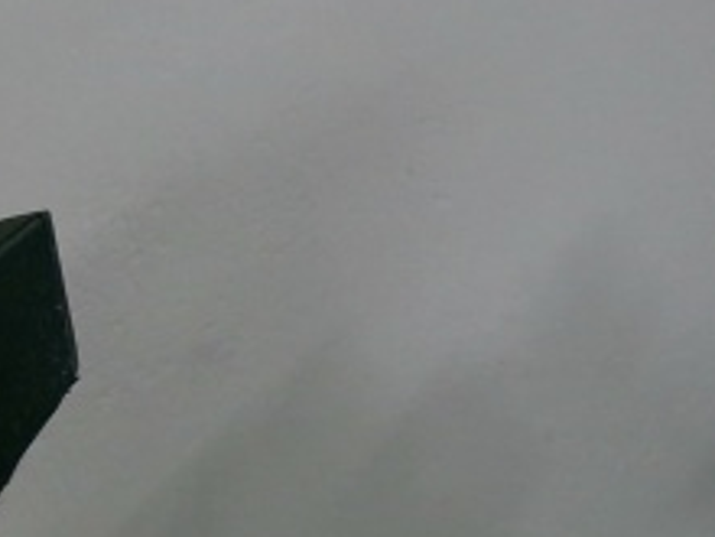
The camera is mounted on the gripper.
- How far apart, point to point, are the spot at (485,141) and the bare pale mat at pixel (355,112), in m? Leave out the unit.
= 0.032
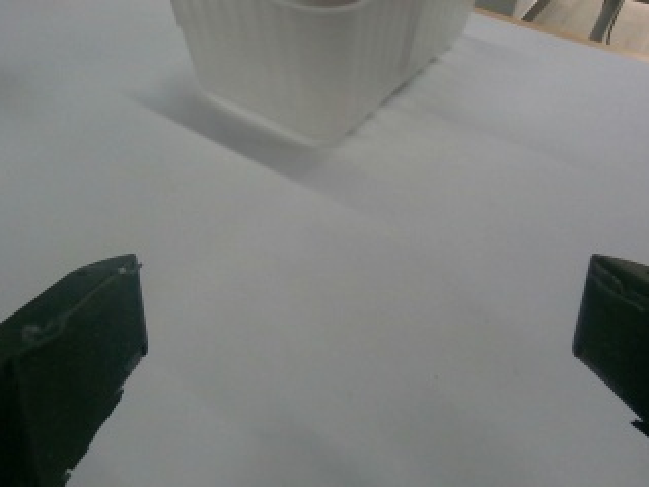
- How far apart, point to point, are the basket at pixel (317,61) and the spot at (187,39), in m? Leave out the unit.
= 0.107
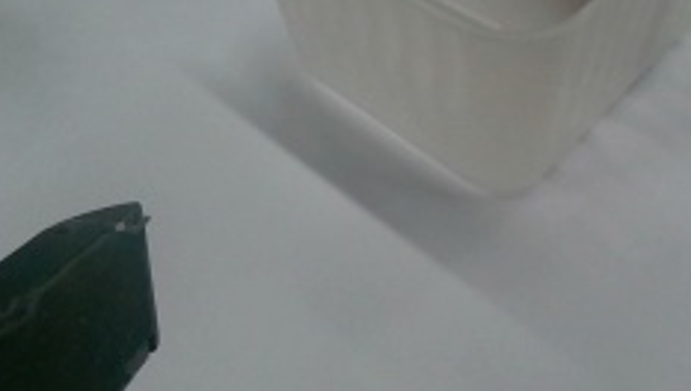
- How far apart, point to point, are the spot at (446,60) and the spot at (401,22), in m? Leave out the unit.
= 0.019
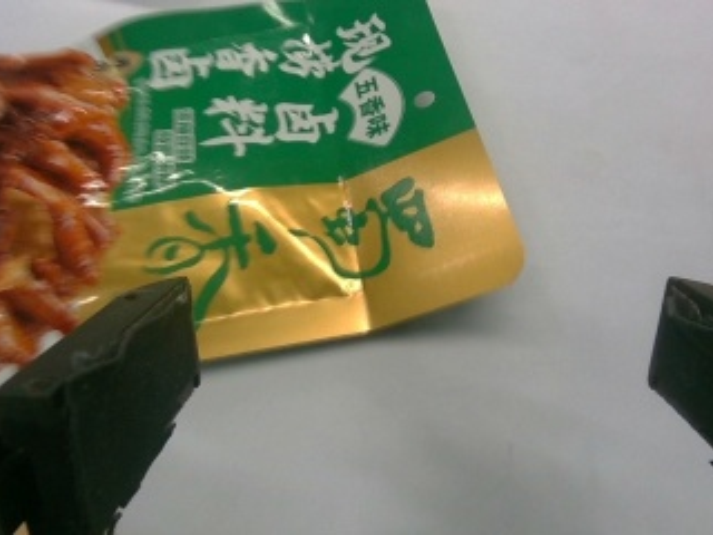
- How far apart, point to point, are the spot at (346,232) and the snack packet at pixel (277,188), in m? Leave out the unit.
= 0.031
